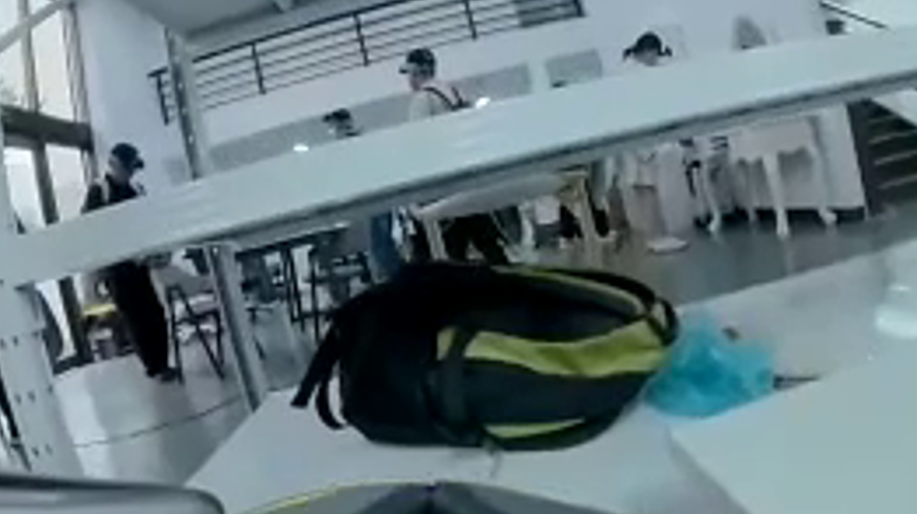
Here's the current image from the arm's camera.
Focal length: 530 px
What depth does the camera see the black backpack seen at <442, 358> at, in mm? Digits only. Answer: 615
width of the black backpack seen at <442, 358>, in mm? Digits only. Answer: 216
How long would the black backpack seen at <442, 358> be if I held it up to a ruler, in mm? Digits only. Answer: 420
